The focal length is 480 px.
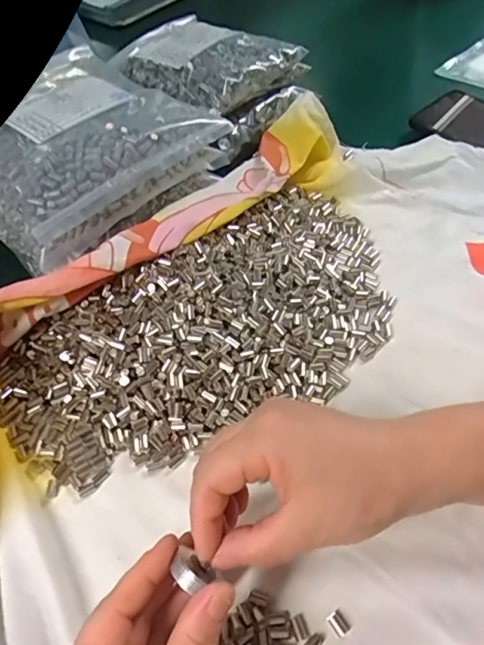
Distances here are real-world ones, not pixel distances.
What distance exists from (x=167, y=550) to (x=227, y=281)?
0.20m

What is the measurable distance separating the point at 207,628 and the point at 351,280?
0.27 meters

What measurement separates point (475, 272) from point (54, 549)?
365mm

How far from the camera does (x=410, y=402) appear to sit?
32.5 centimetres

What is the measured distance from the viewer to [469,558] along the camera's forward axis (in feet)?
0.85

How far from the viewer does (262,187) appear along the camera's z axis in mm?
419

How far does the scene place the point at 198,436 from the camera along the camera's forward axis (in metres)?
0.32

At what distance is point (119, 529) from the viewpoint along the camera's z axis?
290 mm

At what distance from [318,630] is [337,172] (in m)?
0.38

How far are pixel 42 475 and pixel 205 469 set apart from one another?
6.01 inches

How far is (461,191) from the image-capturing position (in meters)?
0.45

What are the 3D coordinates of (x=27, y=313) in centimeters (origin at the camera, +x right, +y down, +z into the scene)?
(-16.6, -0.7, 36.9)

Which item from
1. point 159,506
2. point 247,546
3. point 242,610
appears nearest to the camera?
point 247,546

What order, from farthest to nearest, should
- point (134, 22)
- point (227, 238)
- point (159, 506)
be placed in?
point (134, 22), point (227, 238), point (159, 506)

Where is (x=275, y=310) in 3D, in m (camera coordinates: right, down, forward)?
(0.025, -0.009, 0.359)

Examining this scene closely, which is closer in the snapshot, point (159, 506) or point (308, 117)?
point (159, 506)

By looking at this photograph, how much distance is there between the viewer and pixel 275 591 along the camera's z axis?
0.26m

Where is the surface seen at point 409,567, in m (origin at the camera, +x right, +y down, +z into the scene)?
(0.091, 0.133, 0.259)

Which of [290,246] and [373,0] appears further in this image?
[373,0]

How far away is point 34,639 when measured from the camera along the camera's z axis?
251mm

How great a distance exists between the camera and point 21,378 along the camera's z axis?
35.8 centimetres

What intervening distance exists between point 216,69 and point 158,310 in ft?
0.81

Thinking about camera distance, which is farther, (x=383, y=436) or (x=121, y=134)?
(x=121, y=134)
